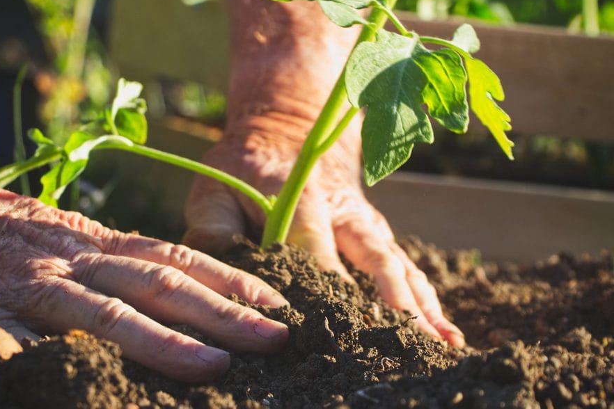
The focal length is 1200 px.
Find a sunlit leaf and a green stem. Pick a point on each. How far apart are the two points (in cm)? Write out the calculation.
Sunlit leaf: at (488, 103), depth ~ 52.8 cm
Green stem: at (139, 150), depth ~ 57.6 cm
Gap across the image ~ 15.9 cm
Depth gap = 57.6 - 52.8 = 4.8 cm
Straight-line distance = sqrt(gap across the image**2 + depth gap**2) = sqrt(15.9**2 + 4.8**2) = 16.6 cm
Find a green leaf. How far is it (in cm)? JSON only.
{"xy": [388, 102], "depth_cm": 50.6}
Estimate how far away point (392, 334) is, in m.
0.527
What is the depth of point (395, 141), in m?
0.504
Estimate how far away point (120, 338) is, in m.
0.501
